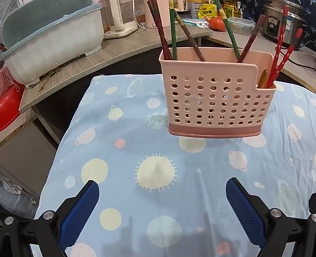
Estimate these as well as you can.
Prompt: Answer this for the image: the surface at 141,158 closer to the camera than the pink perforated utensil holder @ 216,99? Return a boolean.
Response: False

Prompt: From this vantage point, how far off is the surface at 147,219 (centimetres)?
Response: 20.5 centimetres.

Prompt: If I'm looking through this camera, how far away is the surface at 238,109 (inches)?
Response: 9.4 inches.

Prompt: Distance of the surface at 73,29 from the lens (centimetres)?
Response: 41.6 centimetres.

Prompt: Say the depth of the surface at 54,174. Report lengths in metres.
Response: 0.268 metres.

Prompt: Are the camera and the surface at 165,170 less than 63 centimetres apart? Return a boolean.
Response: True

